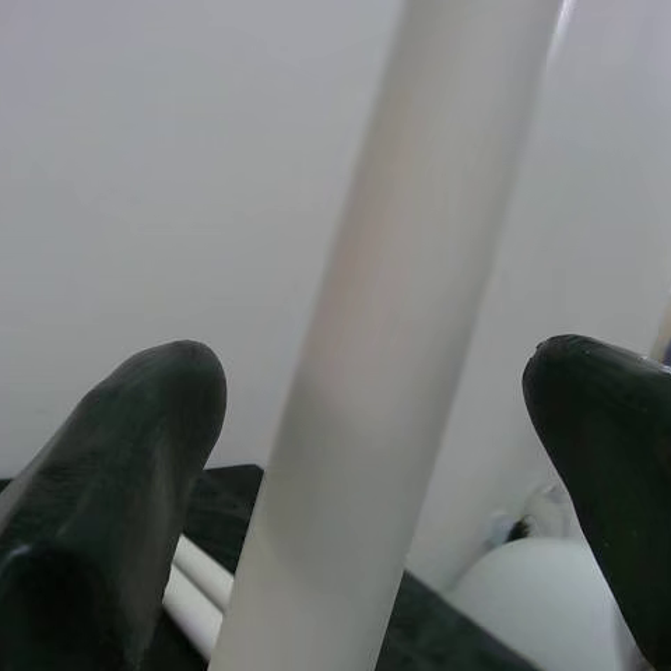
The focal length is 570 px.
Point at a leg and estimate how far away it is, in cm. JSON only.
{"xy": [365, 350], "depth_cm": 9.9}
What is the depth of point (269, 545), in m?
0.10
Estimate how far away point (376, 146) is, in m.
0.10
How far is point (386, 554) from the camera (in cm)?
10.2
